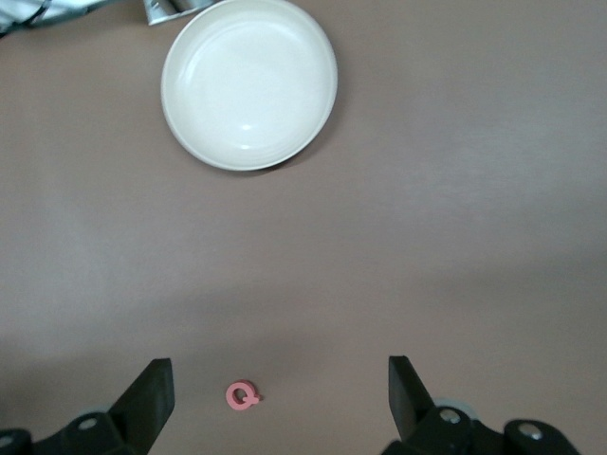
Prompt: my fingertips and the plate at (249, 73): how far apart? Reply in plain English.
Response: Distance from the claw tips to the plate is estimated at 367 millimeters.

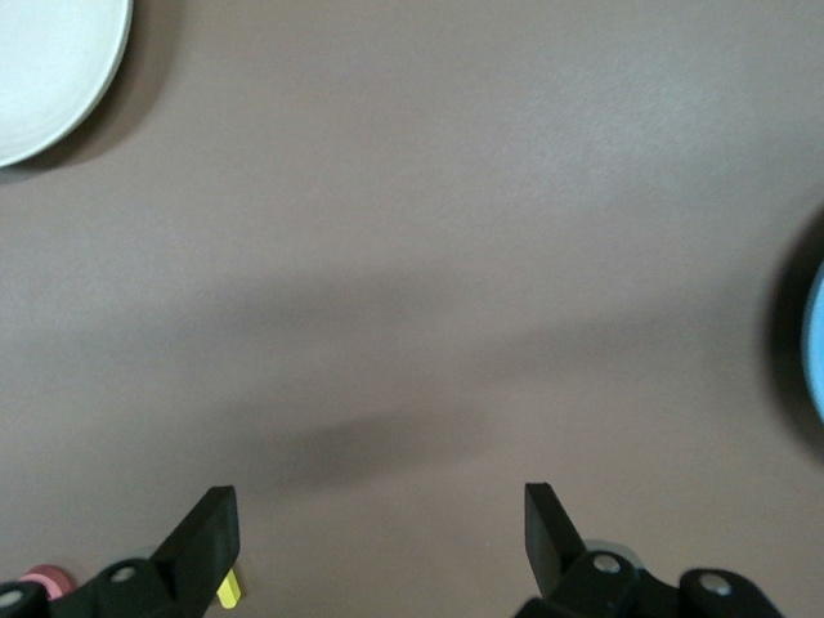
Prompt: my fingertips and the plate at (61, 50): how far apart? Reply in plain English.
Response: Distance from the claw tips to the plate at (61, 50) is estimated at 284 millimeters.

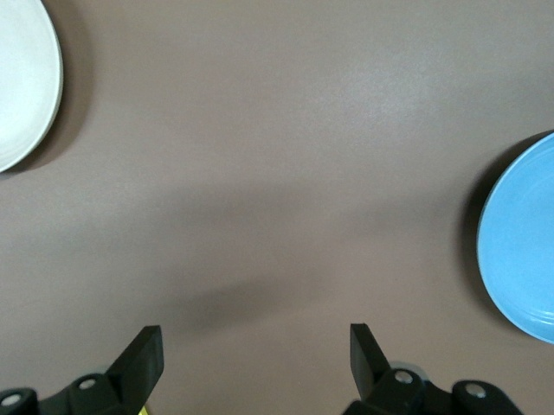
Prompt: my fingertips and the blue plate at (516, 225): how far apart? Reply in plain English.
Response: Distance from the claw tips to the blue plate is estimated at 262 millimeters.

